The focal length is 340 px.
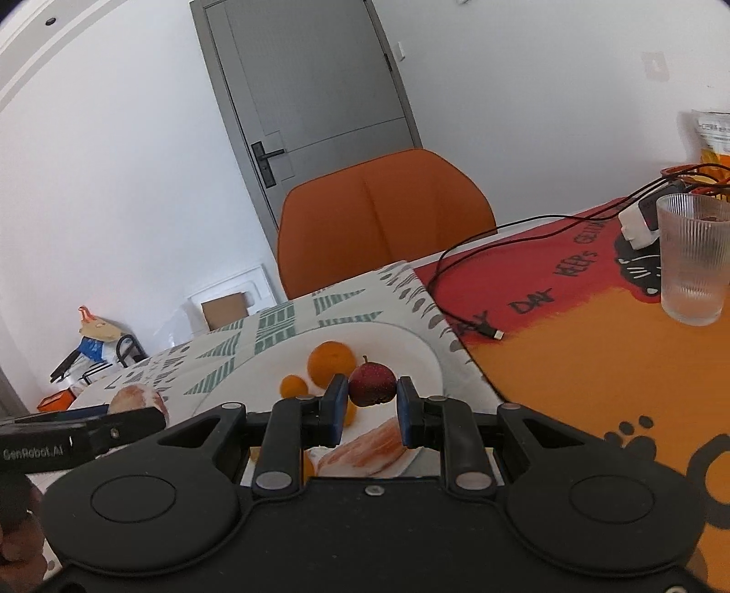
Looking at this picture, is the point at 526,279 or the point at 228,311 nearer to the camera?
the point at 526,279

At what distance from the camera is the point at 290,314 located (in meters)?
0.46

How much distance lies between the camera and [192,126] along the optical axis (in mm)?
1318

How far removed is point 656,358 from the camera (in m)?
0.19

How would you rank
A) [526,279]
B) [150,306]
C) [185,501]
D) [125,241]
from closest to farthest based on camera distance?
[185,501]
[526,279]
[125,241]
[150,306]

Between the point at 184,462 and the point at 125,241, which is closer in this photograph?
the point at 184,462

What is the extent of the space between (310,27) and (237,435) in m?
1.82

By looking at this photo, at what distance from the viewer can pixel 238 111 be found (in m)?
1.34

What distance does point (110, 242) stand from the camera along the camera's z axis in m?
1.41

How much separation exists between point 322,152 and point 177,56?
962 millimetres

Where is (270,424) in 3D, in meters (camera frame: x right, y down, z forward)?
(-0.026, 0.031, 0.079)

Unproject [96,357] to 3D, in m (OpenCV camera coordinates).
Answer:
(-1.516, 0.305, 1.379)

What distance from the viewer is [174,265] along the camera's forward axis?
1.54 metres

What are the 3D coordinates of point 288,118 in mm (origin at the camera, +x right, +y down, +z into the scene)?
(-411, -864, 1408)

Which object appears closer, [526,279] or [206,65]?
[526,279]

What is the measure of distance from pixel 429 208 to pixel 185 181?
1311mm

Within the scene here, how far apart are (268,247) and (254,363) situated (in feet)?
4.67

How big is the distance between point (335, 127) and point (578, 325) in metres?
1.52

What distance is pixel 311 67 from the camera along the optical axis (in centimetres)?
133.2

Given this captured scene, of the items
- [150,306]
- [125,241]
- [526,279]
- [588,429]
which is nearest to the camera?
[588,429]

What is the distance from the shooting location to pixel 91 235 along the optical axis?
1364 mm

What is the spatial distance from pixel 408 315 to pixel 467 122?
1.01 m

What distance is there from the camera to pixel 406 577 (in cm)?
3.5
